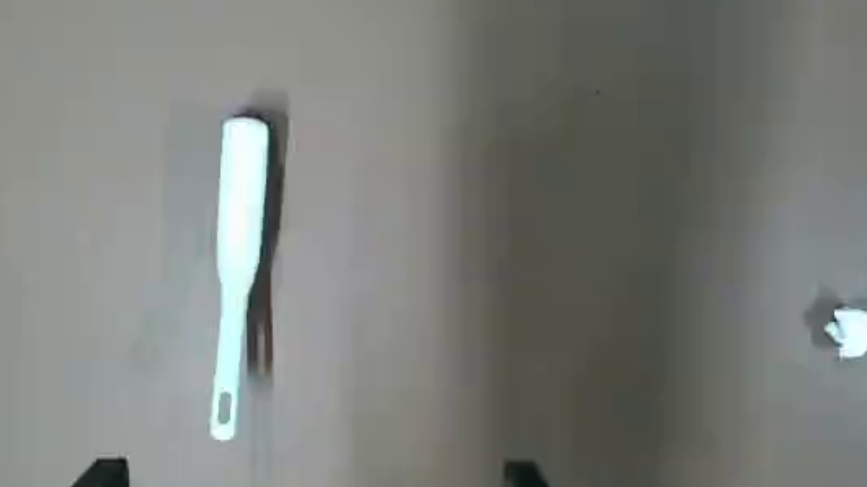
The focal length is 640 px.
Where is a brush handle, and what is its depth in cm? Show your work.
Pixel: (232, 304)
Endpoints: (221, 440), (234, 295)
Apparent size = sqrt((234 - 221)**2 + (440 - 295)**2) = 146 px
Actual size ~ 14.1 cm
Depth = focal length * actual size / apparent size = 640 * 14.1 / 146 = 61.8 cm
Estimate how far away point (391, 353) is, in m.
0.619
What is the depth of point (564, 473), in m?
0.641
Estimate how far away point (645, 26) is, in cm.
56.2
